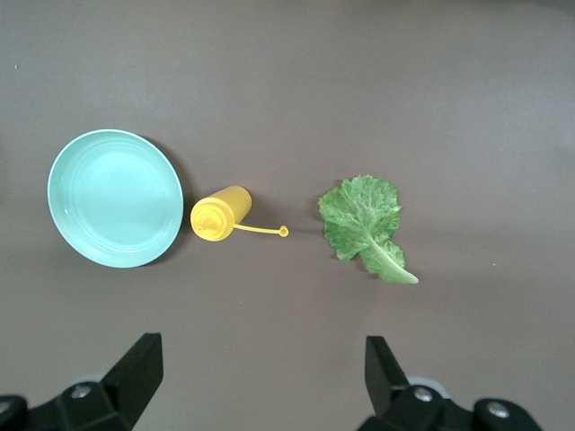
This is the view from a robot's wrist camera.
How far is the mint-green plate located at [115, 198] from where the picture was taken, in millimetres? ~513 mm
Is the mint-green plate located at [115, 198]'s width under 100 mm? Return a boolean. false
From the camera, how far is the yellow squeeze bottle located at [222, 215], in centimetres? ~36.2 cm
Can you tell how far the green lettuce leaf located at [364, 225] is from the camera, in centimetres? ~48.4 cm
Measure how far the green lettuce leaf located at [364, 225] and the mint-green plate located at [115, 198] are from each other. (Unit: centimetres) ~36.5 cm
